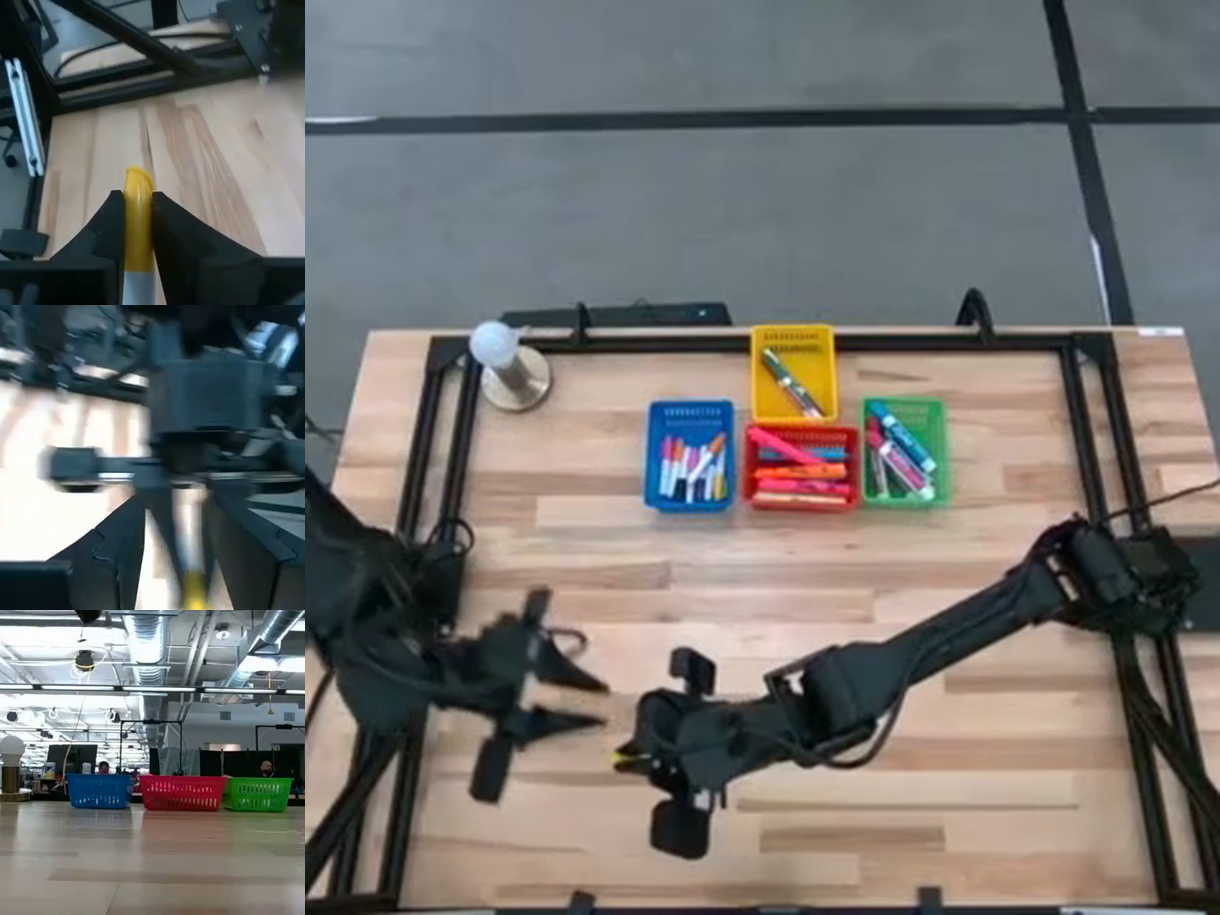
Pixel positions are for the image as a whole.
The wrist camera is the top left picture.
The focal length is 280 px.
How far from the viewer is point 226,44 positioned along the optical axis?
430 millimetres

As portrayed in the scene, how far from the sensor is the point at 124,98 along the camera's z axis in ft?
1.342

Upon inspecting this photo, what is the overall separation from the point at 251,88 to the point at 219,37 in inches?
4.85

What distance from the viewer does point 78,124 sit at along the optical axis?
0.396 metres

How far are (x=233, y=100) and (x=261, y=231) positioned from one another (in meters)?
0.182

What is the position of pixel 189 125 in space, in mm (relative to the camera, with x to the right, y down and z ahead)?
(46, -35, 370)

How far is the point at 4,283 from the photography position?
0.109 ft

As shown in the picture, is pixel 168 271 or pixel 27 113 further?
pixel 27 113

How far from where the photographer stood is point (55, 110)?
1.333 feet

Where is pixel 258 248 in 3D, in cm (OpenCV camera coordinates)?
(9.6, 8.9, 26.9)

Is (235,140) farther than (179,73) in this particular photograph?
No

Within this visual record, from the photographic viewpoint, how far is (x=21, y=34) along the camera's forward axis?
0.309 metres

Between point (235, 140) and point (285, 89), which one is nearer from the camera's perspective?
point (235, 140)

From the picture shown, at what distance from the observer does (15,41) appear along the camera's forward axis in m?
0.311

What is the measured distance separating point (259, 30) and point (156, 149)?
240 mm

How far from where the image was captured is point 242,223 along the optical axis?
0.931 feet

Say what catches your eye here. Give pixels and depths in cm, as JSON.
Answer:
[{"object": "yellow cap", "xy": [137, 222], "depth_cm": 9.6}]

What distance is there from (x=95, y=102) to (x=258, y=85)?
229 millimetres
